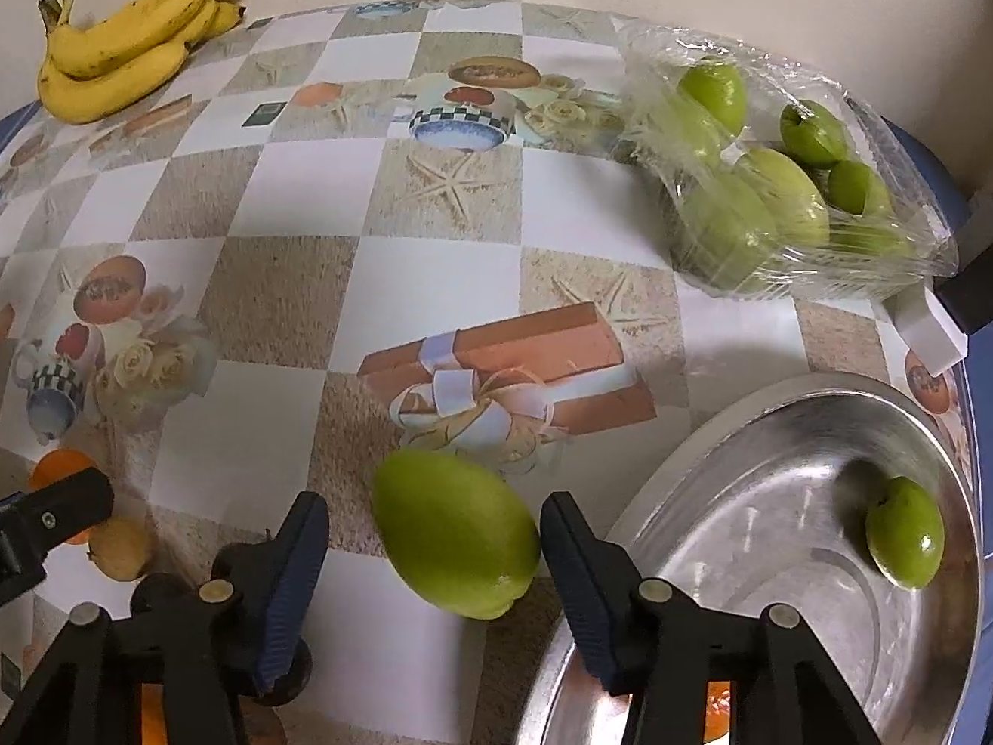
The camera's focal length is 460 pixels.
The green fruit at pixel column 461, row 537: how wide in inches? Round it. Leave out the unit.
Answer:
2
